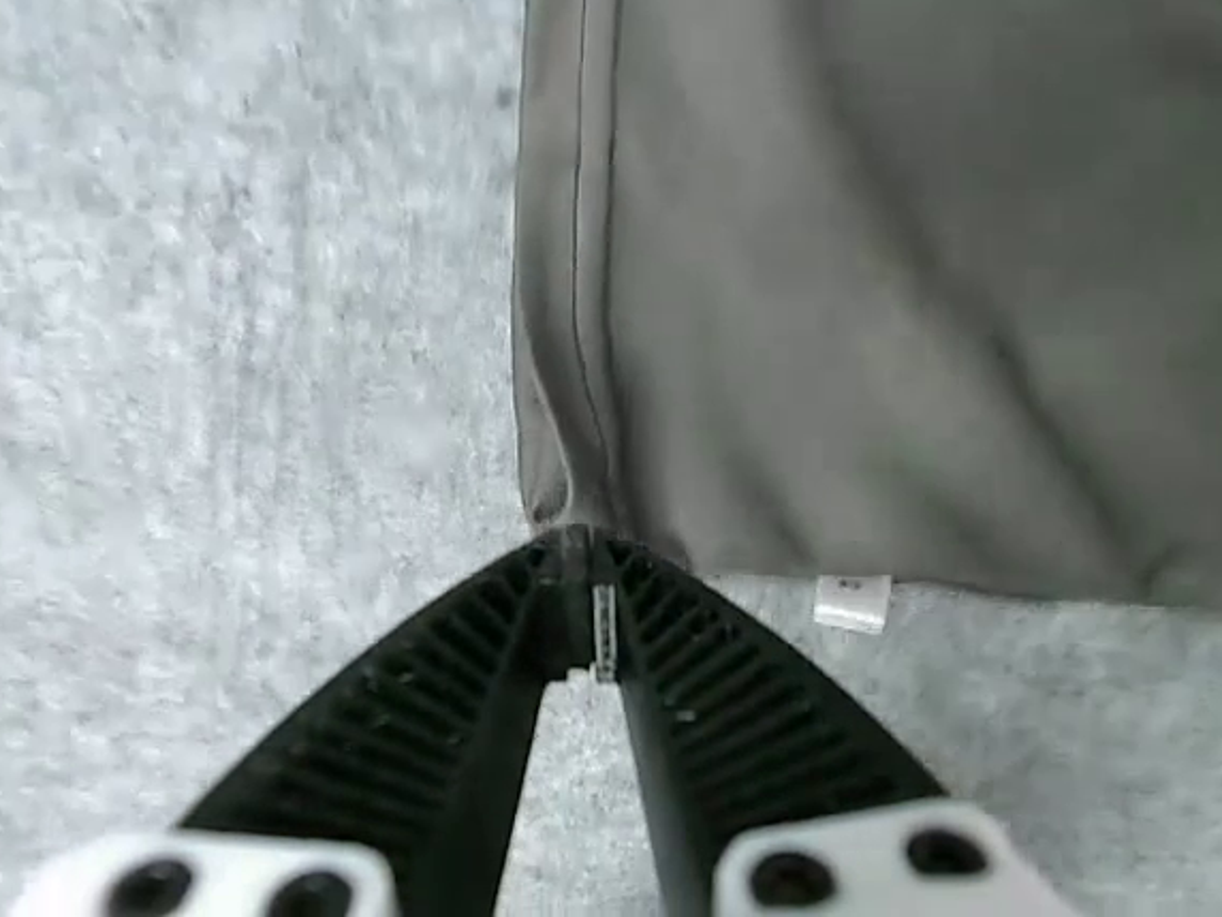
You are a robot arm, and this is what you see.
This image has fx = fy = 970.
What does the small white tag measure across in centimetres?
Roughly 1.7 cm.
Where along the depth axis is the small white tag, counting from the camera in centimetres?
Estimated at 22.2 cm.
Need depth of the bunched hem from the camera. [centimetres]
That's 21.0 cm.
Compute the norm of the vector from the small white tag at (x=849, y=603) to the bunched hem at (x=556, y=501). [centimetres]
Somewhere around 7.1 cm.
